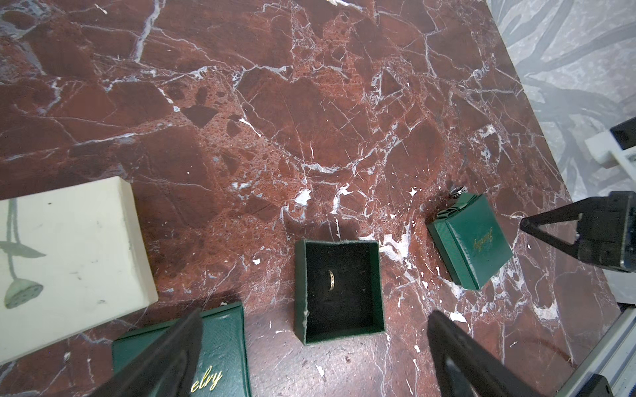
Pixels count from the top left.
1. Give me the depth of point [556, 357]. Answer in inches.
13.0 in
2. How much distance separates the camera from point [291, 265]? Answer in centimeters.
22.4 cm
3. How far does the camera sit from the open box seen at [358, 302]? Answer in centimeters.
22.2 cm
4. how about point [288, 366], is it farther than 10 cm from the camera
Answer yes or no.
Yes
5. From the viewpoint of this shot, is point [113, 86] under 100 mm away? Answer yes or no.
No
